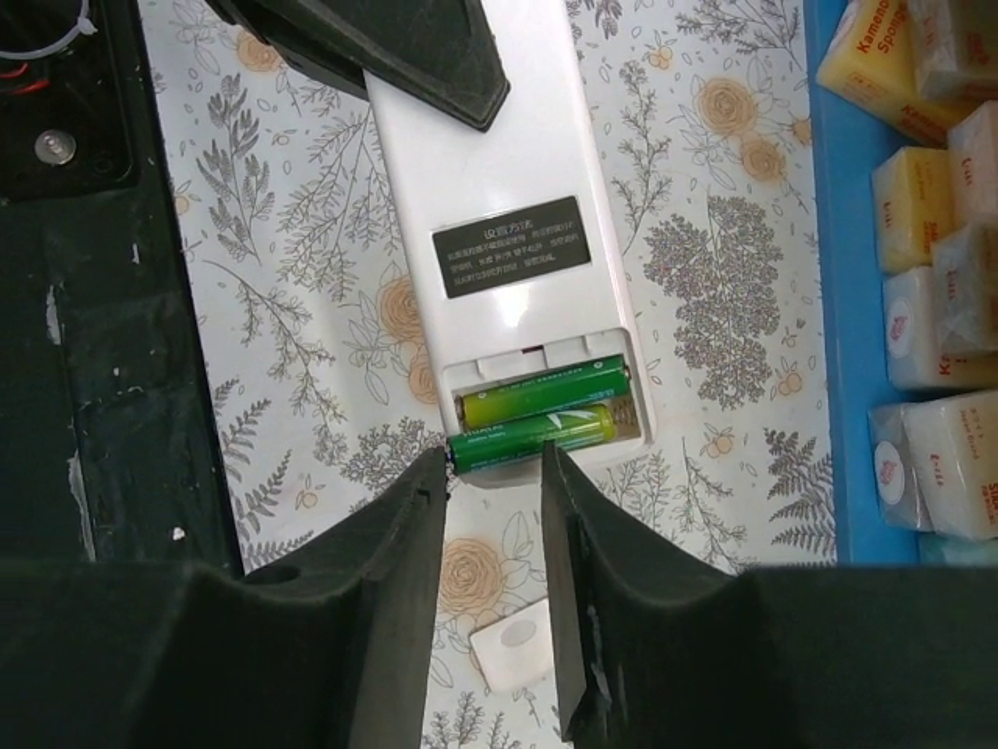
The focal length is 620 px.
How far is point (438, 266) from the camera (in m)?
0.153
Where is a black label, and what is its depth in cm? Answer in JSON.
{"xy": [538, 241], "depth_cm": 15.1}
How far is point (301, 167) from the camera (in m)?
0.342
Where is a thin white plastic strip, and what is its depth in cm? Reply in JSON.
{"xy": [84, 27], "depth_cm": 32.2}
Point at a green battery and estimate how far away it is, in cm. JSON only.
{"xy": [587, 383], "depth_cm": 15.4}
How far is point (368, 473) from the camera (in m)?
0.323
